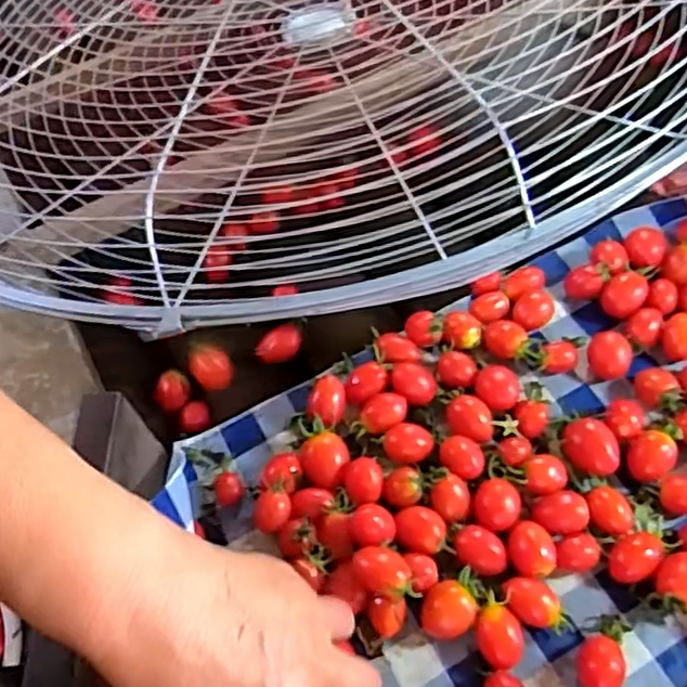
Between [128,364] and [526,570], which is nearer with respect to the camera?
[526,570]

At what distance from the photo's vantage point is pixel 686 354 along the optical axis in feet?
1.507

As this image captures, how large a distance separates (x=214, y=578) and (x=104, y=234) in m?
0.326

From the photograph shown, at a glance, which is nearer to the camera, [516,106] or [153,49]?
[516,106]

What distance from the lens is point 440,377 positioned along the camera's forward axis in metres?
0.470

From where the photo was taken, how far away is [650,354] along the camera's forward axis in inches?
18.51

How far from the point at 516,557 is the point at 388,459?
0.096m

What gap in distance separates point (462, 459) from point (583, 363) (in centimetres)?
11.5

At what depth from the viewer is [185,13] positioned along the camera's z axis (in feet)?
2.031

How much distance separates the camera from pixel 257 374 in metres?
0.551

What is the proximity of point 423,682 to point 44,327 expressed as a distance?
0.366 m

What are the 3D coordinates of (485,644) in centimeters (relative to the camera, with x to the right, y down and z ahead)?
(7.5, 15.8, 37.8)

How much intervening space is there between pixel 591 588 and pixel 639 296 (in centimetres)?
19.4

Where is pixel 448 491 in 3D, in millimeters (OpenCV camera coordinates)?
(61, 86, 420)

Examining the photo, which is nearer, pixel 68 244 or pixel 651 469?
pixel 651 469

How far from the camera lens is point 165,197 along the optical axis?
21.80 inches

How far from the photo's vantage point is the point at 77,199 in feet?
1.837

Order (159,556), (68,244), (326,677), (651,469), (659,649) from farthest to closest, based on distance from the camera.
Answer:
1. (68,244)
2. (651,469)
3. (659,649)
4. (326,677)
5. (159,556)

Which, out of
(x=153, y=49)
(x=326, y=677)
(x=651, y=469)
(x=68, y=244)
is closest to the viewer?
(x=326, y=677)

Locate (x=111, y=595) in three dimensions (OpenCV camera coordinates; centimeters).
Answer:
(-8.5, 9.2, 26.4)

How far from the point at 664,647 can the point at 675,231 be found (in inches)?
10.99

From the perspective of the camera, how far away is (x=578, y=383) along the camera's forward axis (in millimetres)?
468

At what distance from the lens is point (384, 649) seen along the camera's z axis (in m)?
0.390
